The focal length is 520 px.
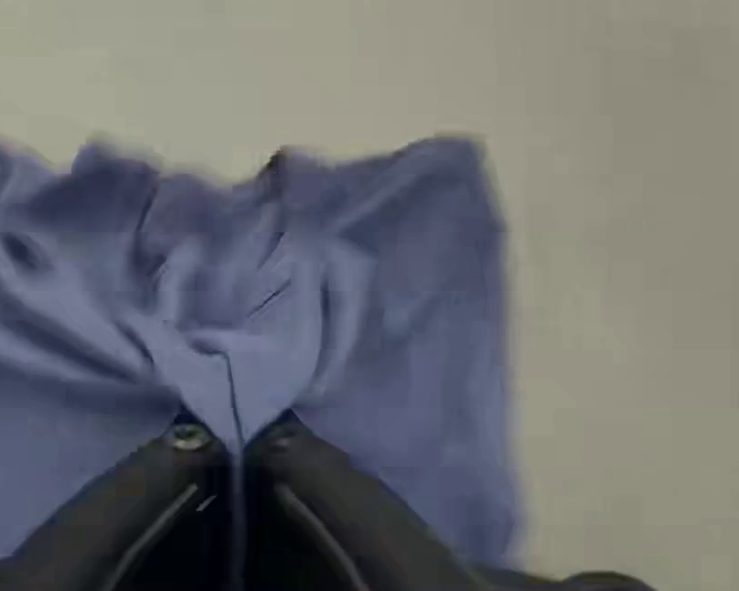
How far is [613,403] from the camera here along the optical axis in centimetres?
24.4

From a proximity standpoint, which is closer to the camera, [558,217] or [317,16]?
[558,217]

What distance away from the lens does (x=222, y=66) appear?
0.32m

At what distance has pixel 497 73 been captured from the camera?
0.35 metres

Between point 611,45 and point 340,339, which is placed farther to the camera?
point 611,45

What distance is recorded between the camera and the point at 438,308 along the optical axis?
8.71 inches

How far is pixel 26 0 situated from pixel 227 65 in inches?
9.57

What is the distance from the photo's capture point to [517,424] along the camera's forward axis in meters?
0.23

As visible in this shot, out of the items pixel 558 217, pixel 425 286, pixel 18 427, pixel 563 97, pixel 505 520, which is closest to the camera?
pixel 18 427

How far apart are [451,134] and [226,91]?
0.489 feet

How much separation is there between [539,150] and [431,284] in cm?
15.0

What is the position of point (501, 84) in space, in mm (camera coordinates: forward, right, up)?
(347, 100, 143)

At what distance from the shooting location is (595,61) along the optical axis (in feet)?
1.24

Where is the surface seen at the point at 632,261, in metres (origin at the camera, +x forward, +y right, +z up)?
(0.286, 0.154, 0.012)

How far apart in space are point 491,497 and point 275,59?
300 mm

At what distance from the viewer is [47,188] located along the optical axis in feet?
0.67

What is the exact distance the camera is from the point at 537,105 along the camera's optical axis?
340 mm

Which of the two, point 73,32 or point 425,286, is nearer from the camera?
point 425,286

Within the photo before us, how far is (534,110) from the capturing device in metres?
0.34

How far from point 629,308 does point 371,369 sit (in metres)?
0.16

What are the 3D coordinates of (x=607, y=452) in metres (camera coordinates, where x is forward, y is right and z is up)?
(0.232, 0.115, -0.077)

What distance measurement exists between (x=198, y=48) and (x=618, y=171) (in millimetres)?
307

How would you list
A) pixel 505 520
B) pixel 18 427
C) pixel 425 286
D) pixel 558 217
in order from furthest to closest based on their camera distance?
1. pixel 558 217
2. pixel 425 286
3. pixel 505 520
4. pixel 18 427
